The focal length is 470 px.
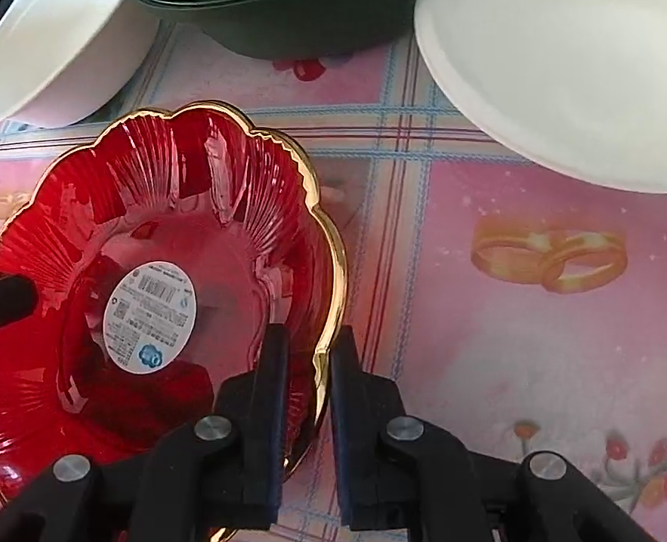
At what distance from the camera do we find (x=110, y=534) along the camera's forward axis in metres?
0.066

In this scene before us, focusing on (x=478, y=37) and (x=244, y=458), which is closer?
(x=244, y=458)

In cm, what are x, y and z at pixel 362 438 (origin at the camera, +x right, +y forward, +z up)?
(0.6, 8.3, -3.1)

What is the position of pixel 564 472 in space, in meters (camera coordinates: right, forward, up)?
(0.040, 0.069, -0.036)

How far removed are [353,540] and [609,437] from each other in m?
0.087

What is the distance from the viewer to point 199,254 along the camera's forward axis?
16.1 cm

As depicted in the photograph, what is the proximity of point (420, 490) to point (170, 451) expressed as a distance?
0.139 feet

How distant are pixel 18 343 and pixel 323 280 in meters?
0.135

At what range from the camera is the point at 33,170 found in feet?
0.770

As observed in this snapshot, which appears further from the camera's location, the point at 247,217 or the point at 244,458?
the point at 247,217

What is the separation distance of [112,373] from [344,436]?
4.42 inches

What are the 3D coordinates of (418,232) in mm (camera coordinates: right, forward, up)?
(29, 154, 13)

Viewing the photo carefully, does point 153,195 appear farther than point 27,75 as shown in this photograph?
No

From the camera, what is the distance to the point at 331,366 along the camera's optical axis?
104mm

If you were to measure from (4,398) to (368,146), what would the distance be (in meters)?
0.176

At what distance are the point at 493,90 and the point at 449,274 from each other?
0.059 m

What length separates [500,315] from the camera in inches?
5.49

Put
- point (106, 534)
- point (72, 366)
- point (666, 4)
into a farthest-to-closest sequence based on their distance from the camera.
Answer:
point (72, 366) > point (666, 4) > point (106, 534)

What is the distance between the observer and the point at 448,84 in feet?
0.382

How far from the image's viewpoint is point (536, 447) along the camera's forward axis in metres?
0.126

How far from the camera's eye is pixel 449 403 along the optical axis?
5.42 inches

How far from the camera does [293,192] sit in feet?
0.432

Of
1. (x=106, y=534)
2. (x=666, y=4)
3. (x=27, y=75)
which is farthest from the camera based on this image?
(x=27, y=75)
